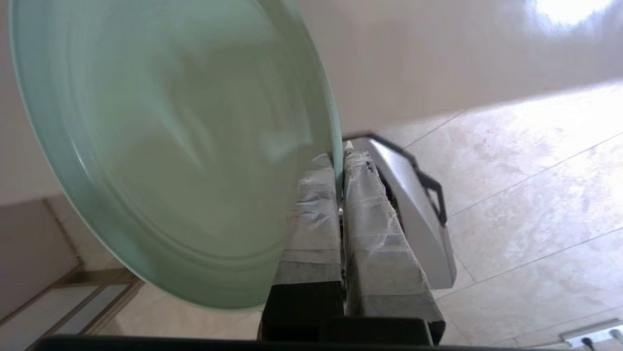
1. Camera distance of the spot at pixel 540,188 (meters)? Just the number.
1.111
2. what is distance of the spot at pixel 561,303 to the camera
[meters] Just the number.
1.284
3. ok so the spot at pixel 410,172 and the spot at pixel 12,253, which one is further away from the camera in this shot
spot at pixel 12,253
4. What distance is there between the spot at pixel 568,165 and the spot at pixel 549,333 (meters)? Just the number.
0.790
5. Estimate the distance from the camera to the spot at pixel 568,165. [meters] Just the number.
1.063
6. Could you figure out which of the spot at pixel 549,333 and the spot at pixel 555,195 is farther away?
spot at pixel 549,333
